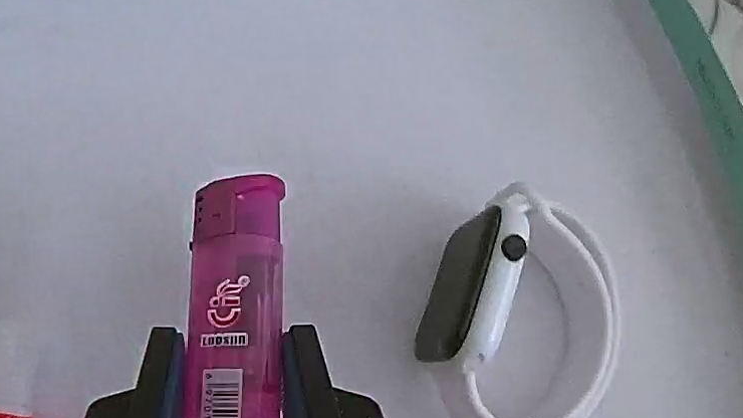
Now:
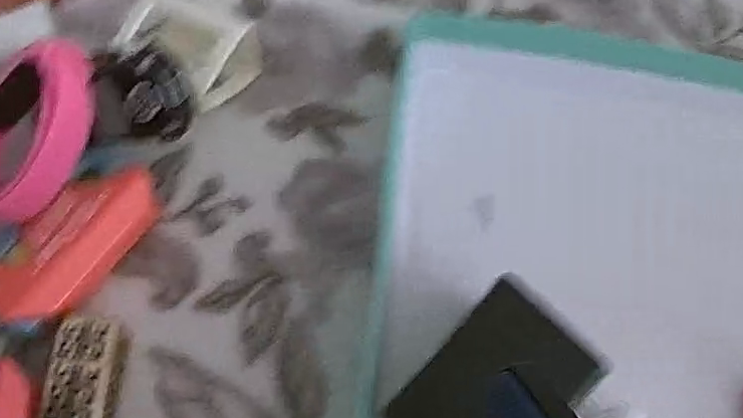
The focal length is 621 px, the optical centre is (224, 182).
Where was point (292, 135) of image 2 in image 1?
out of view
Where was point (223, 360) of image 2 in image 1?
out of view
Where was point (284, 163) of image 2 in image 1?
out of view
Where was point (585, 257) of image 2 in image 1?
out of view
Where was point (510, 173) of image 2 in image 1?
out of view
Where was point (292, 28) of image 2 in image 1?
out of view
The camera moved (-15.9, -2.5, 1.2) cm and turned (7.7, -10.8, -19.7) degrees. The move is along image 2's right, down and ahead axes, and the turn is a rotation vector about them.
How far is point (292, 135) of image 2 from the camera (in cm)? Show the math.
In image 1: out of view, so can't triangulate
Estimated depth ≈ 23.3 cm
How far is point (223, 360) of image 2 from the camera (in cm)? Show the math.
In image 1: out of view, so can't triangulate
Estimated depth ≈ 19.0 cm
